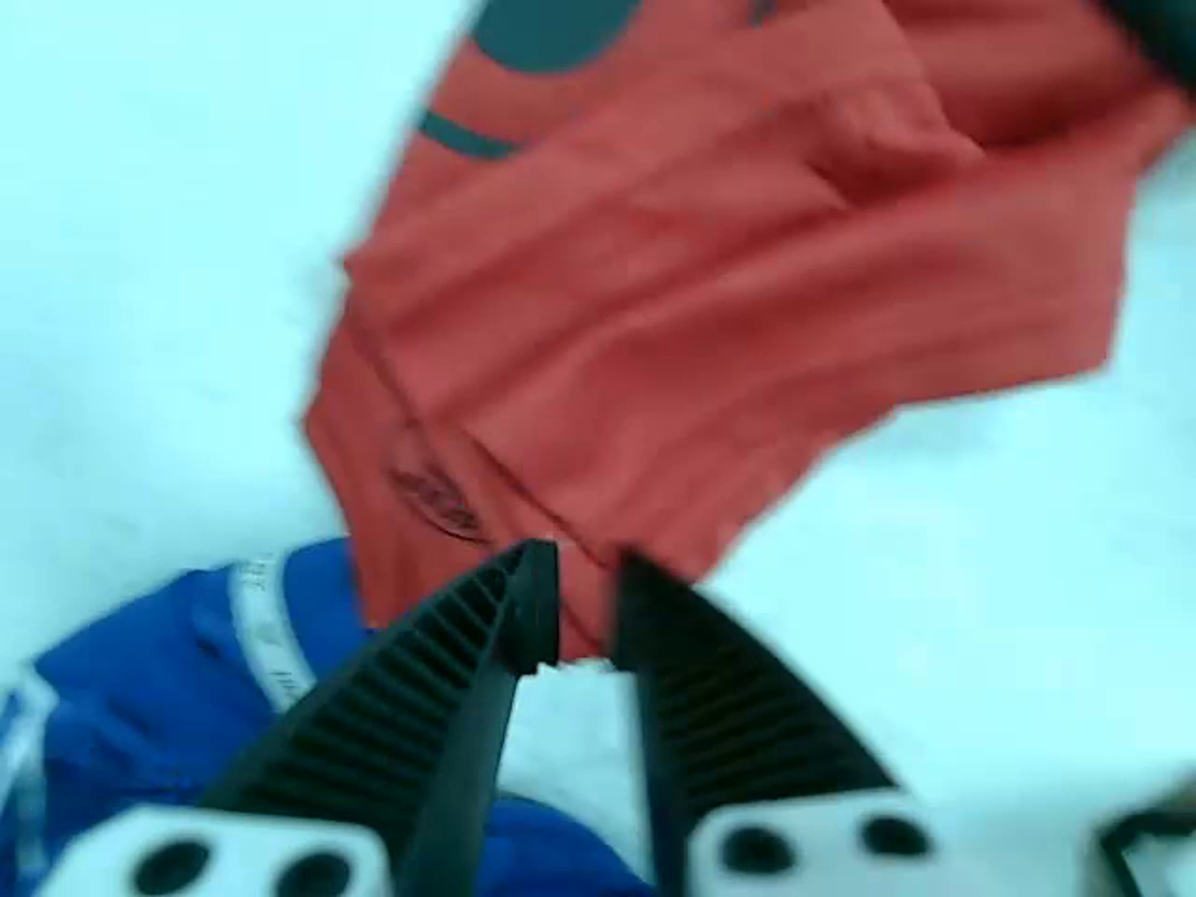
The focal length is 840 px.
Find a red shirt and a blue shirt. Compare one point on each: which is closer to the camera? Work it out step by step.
Red shirt: pixel (748, 281), depth ≈ 15.5 cm
Blue shirt: pixel (170, 694), depth ≈ 20.1 cm
Compare the depths: 15.5 < 20.1
Closer to the camera: red shirt
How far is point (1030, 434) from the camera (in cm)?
19.4
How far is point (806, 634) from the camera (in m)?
0.218
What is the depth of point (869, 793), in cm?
8.0
